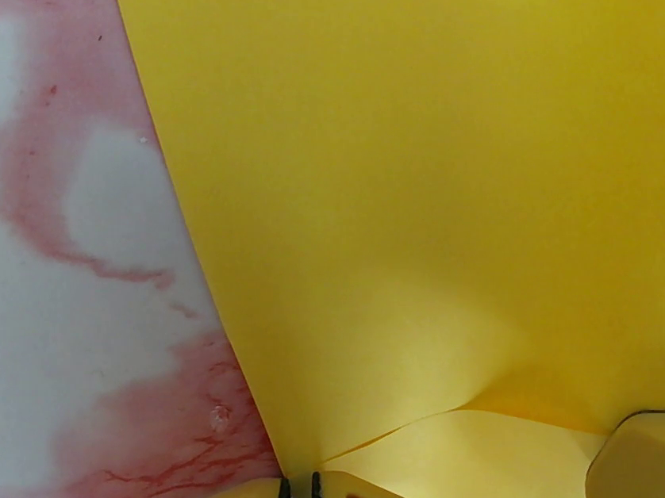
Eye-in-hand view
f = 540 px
the yellow paper at pixel [464, 79] lateral displacement relative to the gripper: 3.1 cm right
forward distance from the jaw tips along the gripper's pointing direction to the yellow paper at pixel [464, 79]: 1.4 cm
the yellow paper at pixel [464, 79] height off gripper centerline, wrist view: 6.8 cm up
